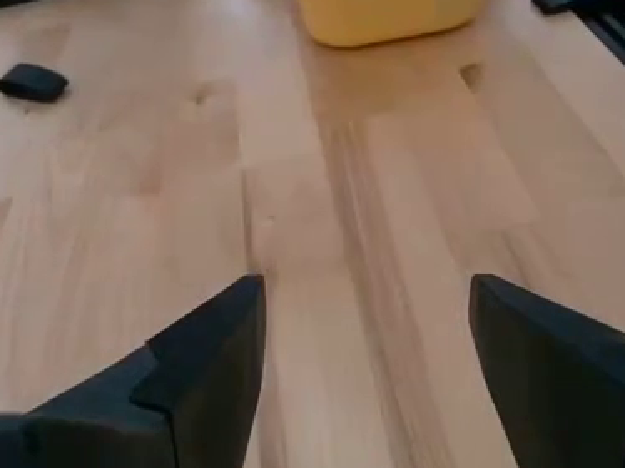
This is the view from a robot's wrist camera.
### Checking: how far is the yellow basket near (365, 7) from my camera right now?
13.4 inches

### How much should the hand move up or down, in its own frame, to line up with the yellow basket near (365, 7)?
up: 2.4 inches

